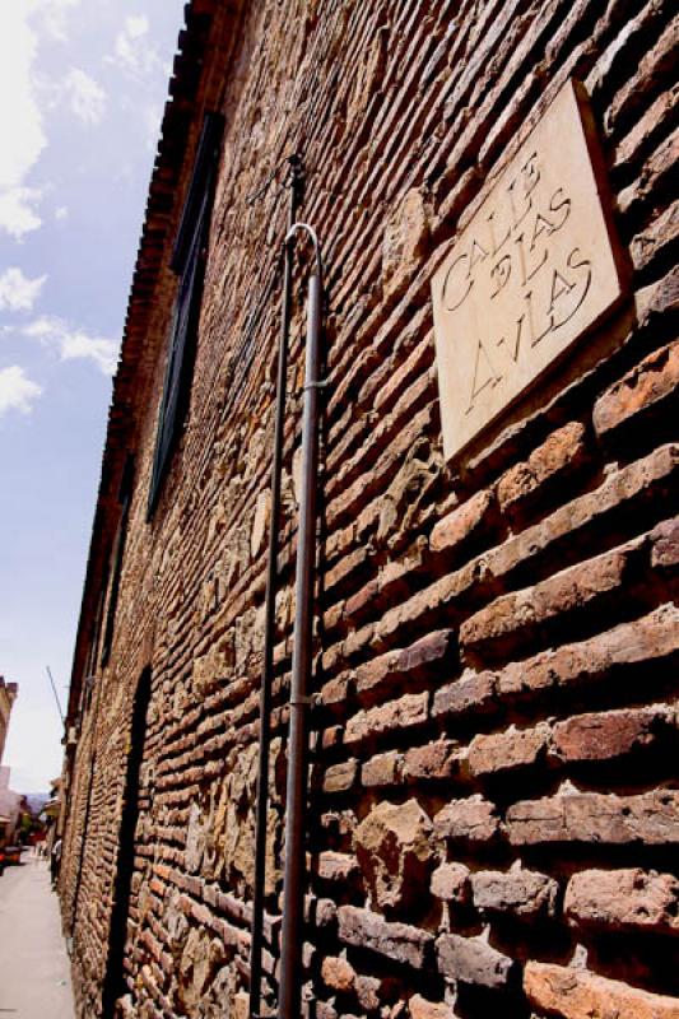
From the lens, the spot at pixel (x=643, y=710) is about 39.4 in away.
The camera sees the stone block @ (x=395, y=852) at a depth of 53.0 in.
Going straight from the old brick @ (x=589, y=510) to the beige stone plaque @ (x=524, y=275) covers 14.0 in.
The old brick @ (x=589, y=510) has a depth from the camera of 43.4 in.
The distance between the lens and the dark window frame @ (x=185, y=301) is 178.8 in.
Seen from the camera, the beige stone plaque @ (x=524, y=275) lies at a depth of 50.3 in.
